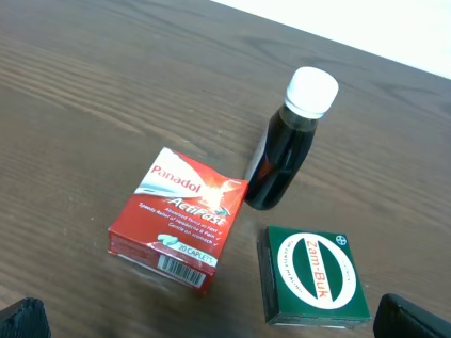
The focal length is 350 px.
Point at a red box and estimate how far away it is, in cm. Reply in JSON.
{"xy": [171, 228], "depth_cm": 22.3}
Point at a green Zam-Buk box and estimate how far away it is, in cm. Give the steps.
Location: (312, 294)
Endpoints: (261, 276), (357, 276)
Span in the image = 357 - 261 = 96 px
Real span ≈ 6.5 cm
Depth = focal length * real span / span in the image = 350 * 6.5 / 96 = 23.7 cm
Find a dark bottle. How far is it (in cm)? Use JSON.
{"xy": [287, 140], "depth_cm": 23.9}
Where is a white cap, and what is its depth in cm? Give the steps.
Location: (312, 86)
Endpoints: (301, 115), (320, 71)
Span in the image = sqrt((320 - 301)^2 + (115 - 71)^2) = 48 px
Real span ≈ 3.2 cm
Depth = focal length * real span / span in the image = 350 * 3.2 / 48 = 23.3 cm
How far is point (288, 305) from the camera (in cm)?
21.4
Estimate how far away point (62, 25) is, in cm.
40.8
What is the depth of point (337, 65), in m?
0.490
